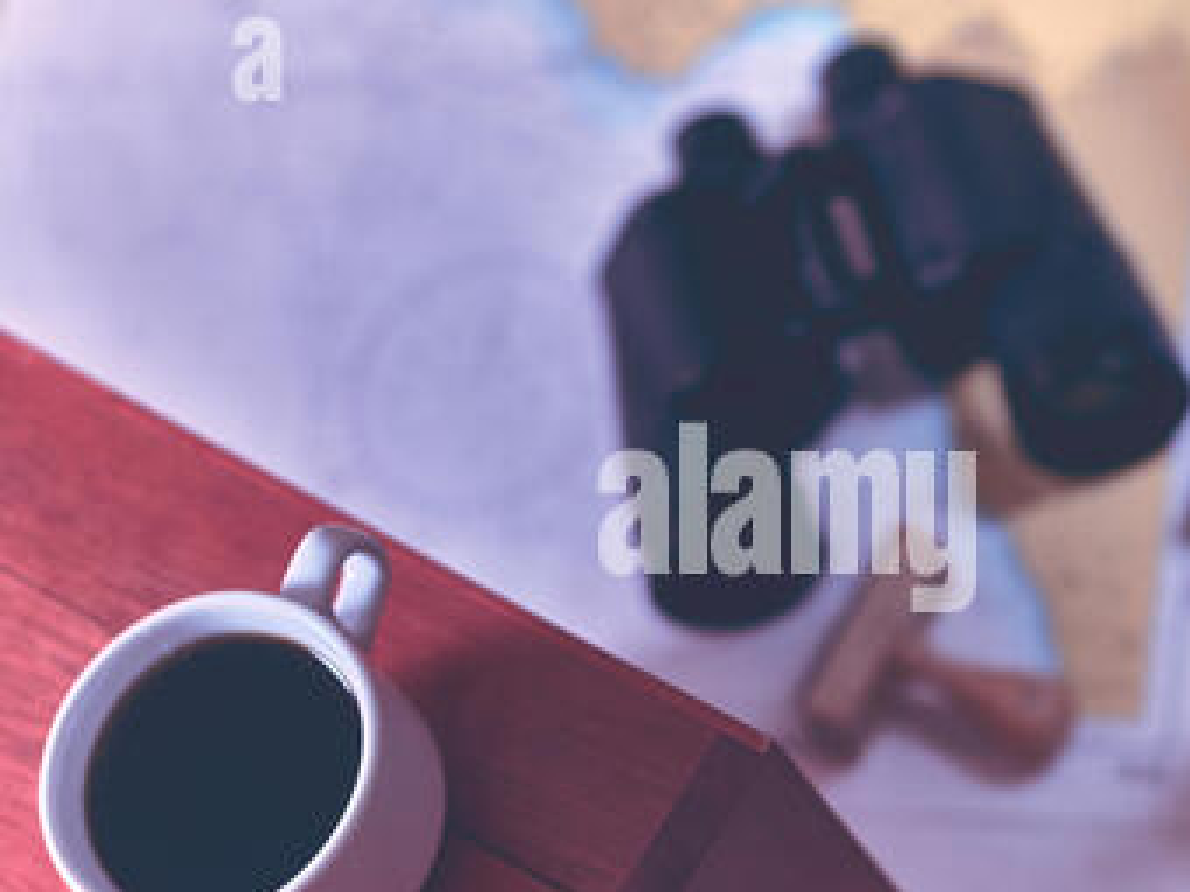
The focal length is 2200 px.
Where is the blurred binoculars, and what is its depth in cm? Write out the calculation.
Position in the image: (876, 278)
Edge pixels: (610, 313), (1128, 271)
Apparent span = √((1128 − 610)² + (313 − 271)²) = 520 px
Real span ≈ 18.7 cm
Depth = focal length × real span ÷ apparent span = 2200 × 18.7 ÷ 520 = 79.1 cm
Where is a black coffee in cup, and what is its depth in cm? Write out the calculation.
Position in the image: (222, 774)
Edge pixels: (120, 886), (320, 662)
Apparent span = √((320 − 120)² + (886 − 662)²) = 300 px
Real span ≈ 6.5 cm
Depth = focal length × real span ÷ apparent span = 2200 × 6.5 ÷ 300 = 47.7 cm
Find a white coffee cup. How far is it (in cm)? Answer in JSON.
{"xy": [362, 827], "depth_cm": 46.0}
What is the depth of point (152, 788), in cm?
47.8
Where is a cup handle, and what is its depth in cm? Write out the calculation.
Position in the image: (334, 582)
Edge pixels: (309, 533), (376, 631)
Apparent span = √((376 − 309)² + (631 − 533)²) = 119 px
Real span ≈ 2.6 cm
Depth = focal length × real span ÷ apparent span = 2200 × 2.6 ÷ 119 = 48.1 cm
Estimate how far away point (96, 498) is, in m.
0.528
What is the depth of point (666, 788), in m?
0.488
